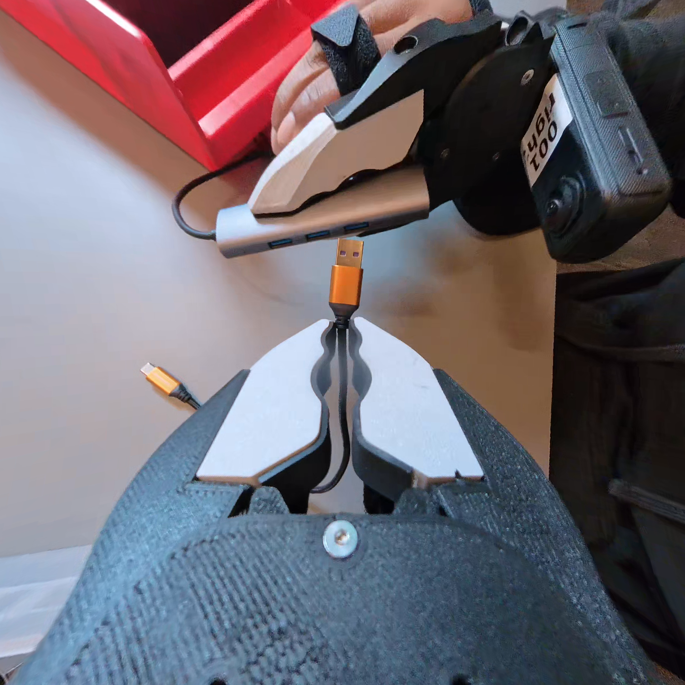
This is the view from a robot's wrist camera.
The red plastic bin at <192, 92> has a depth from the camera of 24.7 cm.
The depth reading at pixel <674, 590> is 18.8 cm.
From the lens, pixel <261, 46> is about 26.4 cm away.
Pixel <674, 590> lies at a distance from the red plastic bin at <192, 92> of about 51.4 cm.
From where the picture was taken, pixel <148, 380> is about 20.5 cm away.
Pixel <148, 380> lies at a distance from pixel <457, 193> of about 24.4 cm.
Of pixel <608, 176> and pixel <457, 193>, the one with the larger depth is pixel <457, 193>.
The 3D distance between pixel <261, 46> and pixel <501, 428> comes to 36.9 cm.
